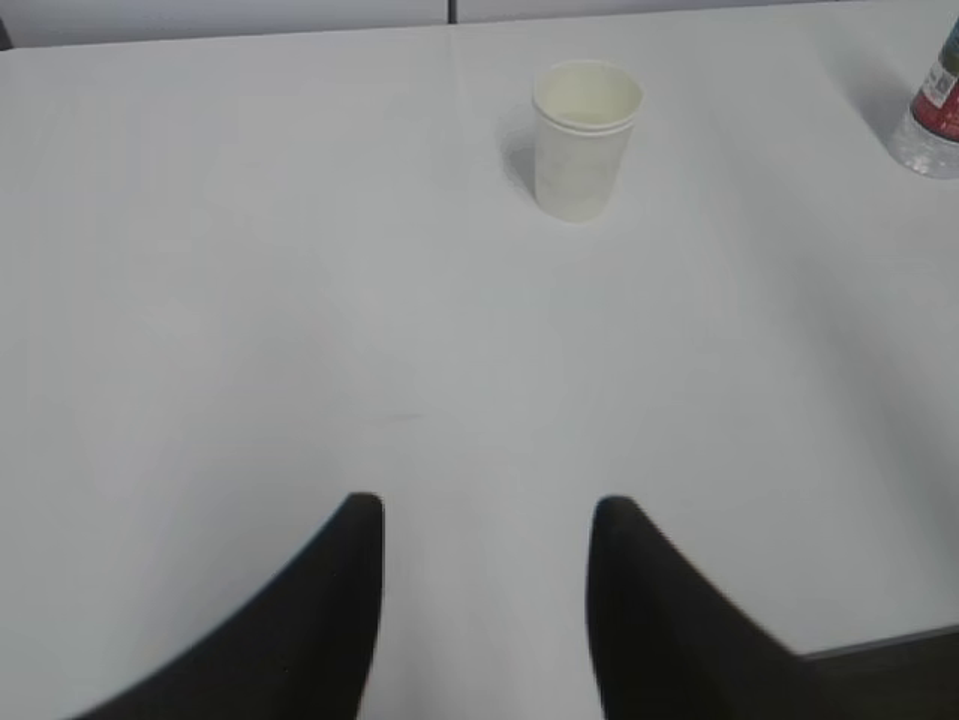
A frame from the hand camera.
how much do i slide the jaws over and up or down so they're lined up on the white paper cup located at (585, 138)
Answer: 0.059 m right; 0.027 m up
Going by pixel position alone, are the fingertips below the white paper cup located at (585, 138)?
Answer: yes
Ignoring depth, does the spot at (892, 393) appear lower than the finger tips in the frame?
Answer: no
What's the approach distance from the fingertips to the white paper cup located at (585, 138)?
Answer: around 0.360 m
